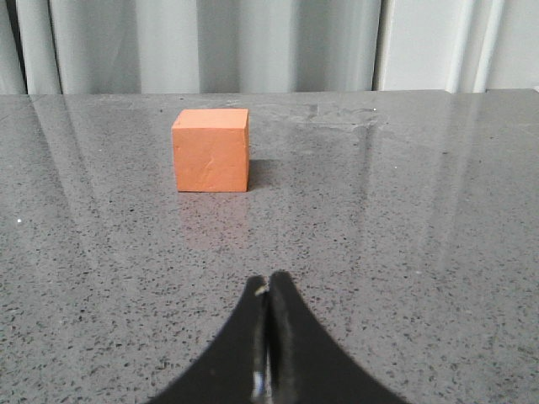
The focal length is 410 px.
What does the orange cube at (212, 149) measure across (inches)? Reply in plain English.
A gripper closing on the orange cube at (212, 149) needs an opening of about 2.5in.

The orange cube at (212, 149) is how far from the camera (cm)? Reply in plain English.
The orange cube at (212, 149) sits 34.8cm from the camera.

